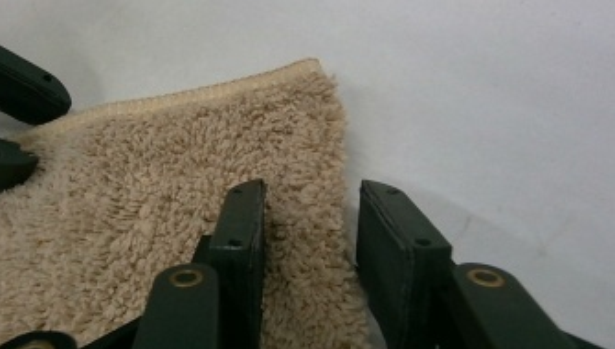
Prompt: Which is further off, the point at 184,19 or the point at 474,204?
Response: point at 184,19

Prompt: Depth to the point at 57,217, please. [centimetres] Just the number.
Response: 10.6

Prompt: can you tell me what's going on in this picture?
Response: black gripper fingers are positioned around the edge of a fluffy tan cloth lying on a plain white surface.

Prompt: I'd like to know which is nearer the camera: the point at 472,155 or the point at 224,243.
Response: point at 224,243

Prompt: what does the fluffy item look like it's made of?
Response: soft, looped terry-style fabric

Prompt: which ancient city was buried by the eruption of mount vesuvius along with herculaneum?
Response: pompeii

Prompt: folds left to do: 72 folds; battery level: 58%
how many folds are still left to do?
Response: there are 72 folds left to do.

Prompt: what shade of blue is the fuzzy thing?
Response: it's not blue, it's tan

